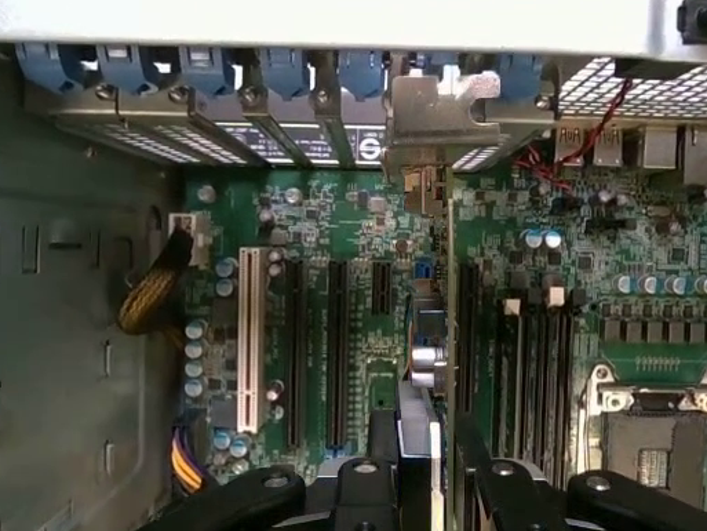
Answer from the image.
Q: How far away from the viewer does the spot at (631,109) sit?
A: 20.9 cm.
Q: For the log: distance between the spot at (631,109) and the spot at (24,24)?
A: 20.2 cm.
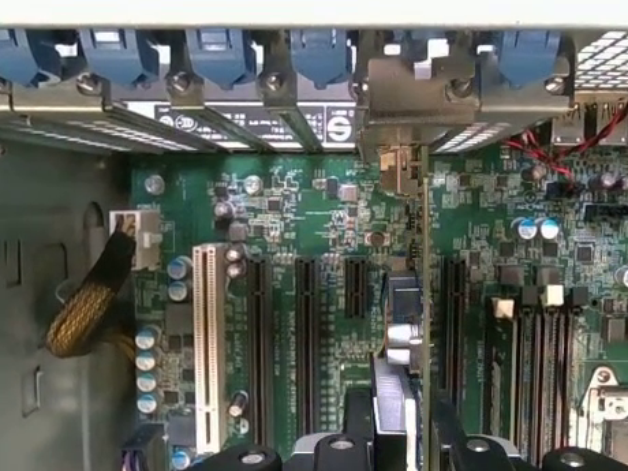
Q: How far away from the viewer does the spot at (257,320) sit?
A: 22.9 cm.
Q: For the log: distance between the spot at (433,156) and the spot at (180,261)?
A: 11.4 cm.
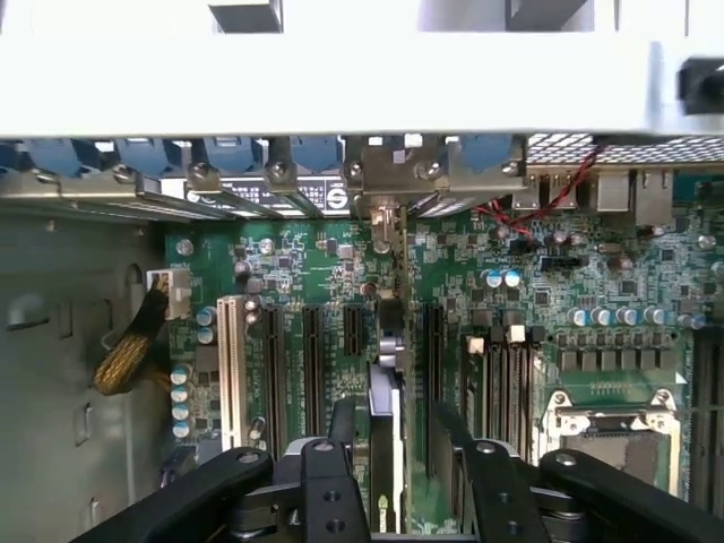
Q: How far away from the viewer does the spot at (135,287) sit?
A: 21.0 cm.
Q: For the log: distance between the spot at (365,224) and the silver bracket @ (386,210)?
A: 7.2 cm.
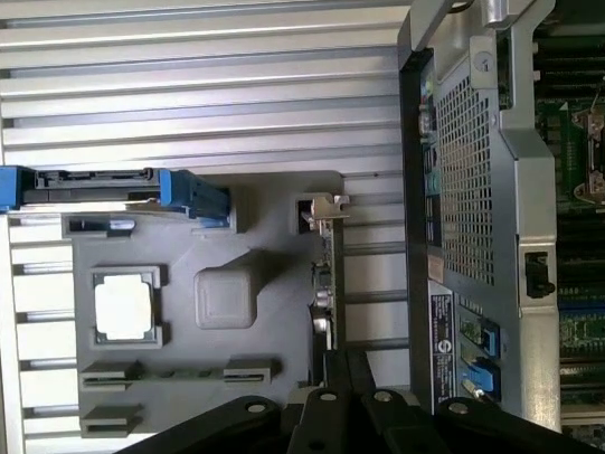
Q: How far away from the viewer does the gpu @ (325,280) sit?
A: 28.0 cm.
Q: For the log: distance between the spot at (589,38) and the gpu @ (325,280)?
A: 27.4 cm.
